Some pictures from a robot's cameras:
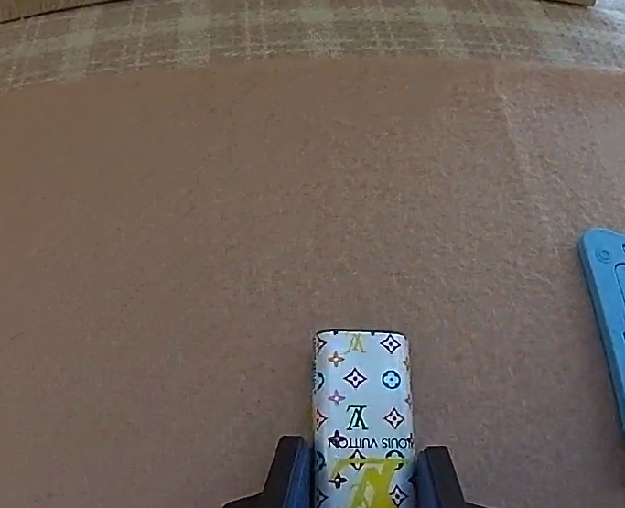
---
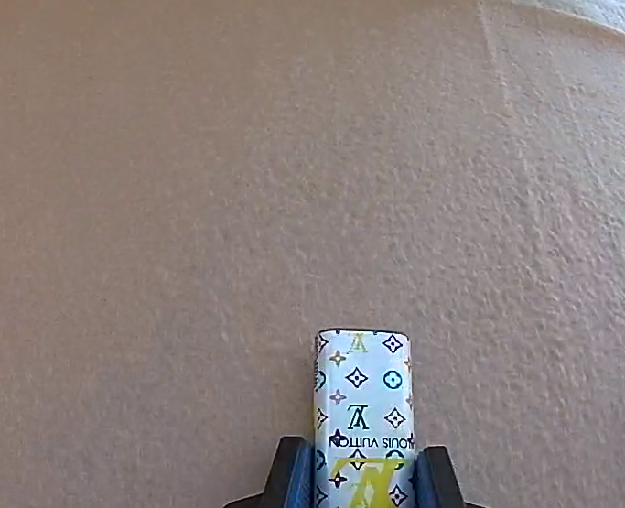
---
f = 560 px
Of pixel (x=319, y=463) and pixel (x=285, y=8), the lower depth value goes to pixel (x=319, y=463).
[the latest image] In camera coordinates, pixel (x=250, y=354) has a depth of 5.4 inches.
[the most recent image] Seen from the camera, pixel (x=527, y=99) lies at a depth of 8.3 inches.
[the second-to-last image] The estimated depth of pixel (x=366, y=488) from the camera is 4.3 inches.
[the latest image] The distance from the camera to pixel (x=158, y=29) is 7.7 inches.
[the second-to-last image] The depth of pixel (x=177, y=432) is 5.0 inches.
